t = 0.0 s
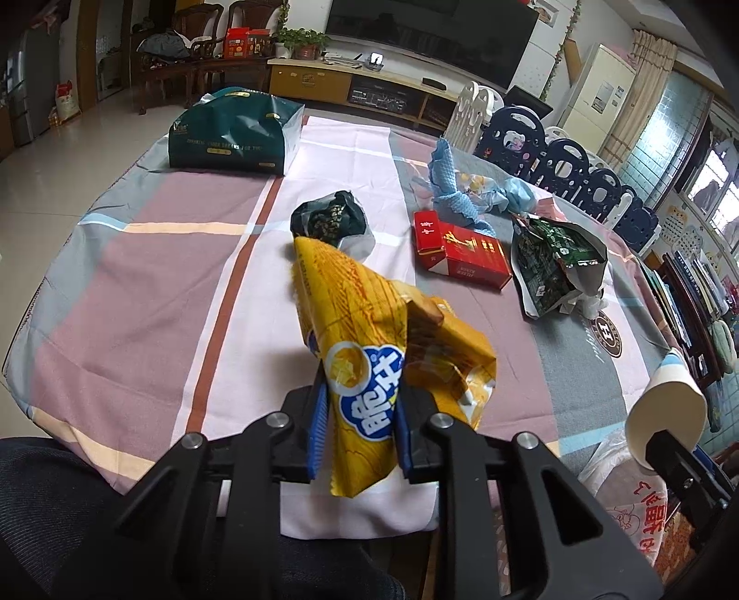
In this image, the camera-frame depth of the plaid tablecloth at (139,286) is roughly 173 millimetres.
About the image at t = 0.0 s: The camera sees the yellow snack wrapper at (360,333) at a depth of 95 millimetres.
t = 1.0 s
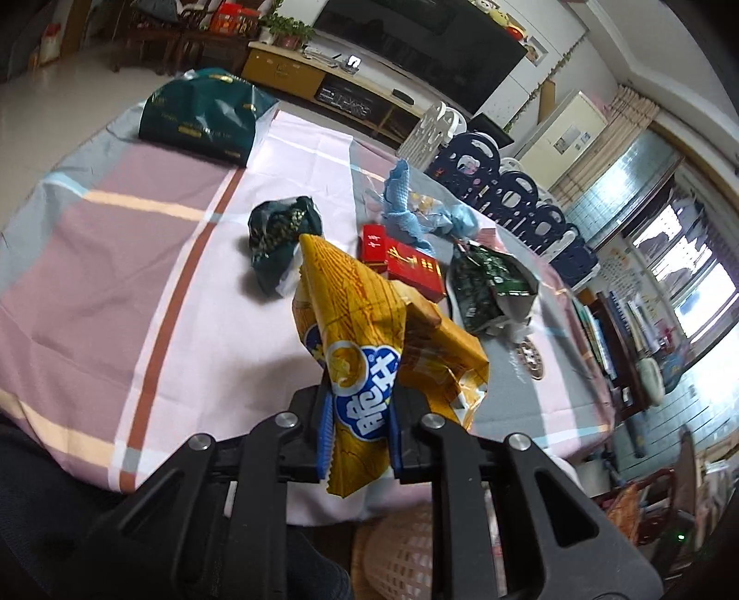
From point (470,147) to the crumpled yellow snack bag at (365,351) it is 1568 millimetres.
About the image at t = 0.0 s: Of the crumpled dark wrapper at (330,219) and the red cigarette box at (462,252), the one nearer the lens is the crumpled dark wrapper.
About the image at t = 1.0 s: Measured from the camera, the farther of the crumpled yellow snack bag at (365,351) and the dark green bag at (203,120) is the dark green bag.
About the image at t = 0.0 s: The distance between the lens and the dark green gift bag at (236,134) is 258 millimetres.
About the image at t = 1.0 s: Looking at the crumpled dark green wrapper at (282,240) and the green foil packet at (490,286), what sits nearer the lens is the crumpled dark green wrapper.
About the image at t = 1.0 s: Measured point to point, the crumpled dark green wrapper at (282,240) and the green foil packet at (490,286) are 221 millimetres apart.
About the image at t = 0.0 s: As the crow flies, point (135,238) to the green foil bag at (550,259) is 406 millimetres.
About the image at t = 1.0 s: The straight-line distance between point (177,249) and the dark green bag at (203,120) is 166 millimetres.
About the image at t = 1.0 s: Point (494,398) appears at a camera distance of 271 millimetres.
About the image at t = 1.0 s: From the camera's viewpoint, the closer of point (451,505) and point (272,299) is point (451,505).
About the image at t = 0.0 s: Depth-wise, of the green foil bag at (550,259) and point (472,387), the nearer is point (472,387).
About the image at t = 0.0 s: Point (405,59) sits 1756 millimetres from the camera.
